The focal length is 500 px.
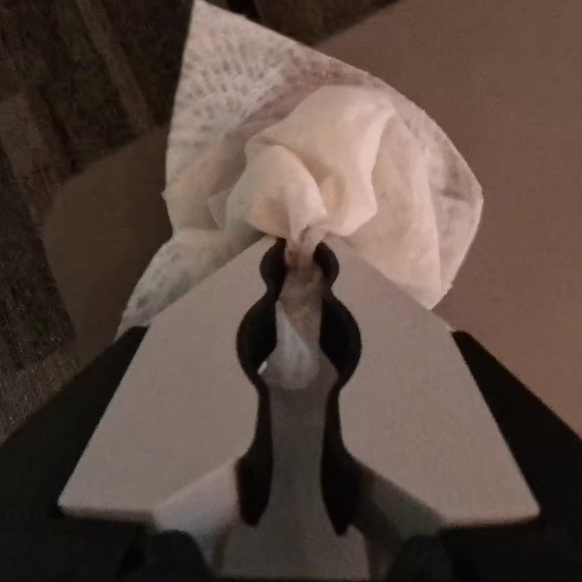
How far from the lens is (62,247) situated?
0.173 metres

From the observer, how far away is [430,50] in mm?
159

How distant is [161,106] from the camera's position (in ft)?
3.109

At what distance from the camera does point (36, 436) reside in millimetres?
75

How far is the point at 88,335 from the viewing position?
16.9 centimetres

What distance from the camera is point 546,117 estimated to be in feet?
0.498

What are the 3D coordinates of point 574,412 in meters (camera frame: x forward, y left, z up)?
(0.143, -0.083, -0.035)

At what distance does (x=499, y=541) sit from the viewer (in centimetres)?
6.1

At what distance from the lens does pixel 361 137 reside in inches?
5.23

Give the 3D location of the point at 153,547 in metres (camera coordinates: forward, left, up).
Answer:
(0.061, 0.016, -0.031)

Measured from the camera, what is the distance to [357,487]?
0.236 feet

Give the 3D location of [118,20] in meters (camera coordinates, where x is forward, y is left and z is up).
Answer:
(0.979, 0.340, 0.539)
